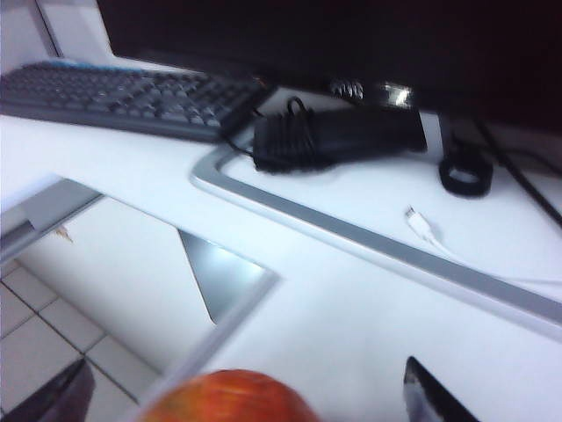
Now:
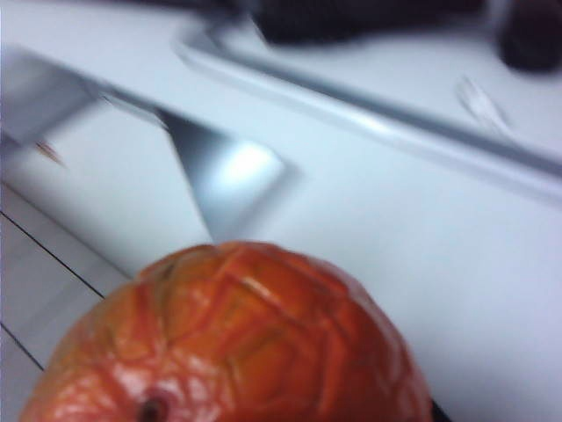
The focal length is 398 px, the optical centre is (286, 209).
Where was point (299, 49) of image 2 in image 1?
[286, 176]
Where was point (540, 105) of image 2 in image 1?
[469, 222]
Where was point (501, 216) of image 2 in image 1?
[434, 317]
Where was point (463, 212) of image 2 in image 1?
[405, 314]
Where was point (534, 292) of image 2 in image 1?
[454, 378]
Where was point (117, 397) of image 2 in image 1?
out of view
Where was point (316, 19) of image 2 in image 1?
[298, 156]
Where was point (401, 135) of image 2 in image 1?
[362, 250]
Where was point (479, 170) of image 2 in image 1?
[420, 278]
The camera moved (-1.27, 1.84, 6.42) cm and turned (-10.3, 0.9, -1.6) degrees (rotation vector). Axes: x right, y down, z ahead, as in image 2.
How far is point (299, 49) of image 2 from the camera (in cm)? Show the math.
In image 1: (286, 176)
Lens distortion: small
With the camera's turn undone = (286, 176) rotated by (10.3, -0.9, 1.6) degrees = (282, 102)
Parallax in y = 102 - 49 = 53 px
Pixels from centre = 102 - 209 = -107 px
Depth = (focal length × move down - pixels from centre × move ahead) / parallax = (398 × 1.84 - (-107) × 6.42) / 53 = (732.32 - (-686.94)) / 53 = 1419.26 / 53 = 26.8 cm
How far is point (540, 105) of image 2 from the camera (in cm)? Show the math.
In image 1: (469, 222)
Lens distortion: small
With the camera's turn undone = (469, 222) rotated by (10.3, -0.9, 1.6) degrees = (464, 155)
Parallax in x = 464 - 540 = -76 px
Pixels from centre = 464 - 286 = 178 px
Depth = (focal length × move right - pixels from centre × move ahead) / parallax = (398 × (-1.27) - 178 × 6.42) / (-76) = (-505.46 - 1142.76) / (-76) = -1648.22 / (-76) = 21.7 cm
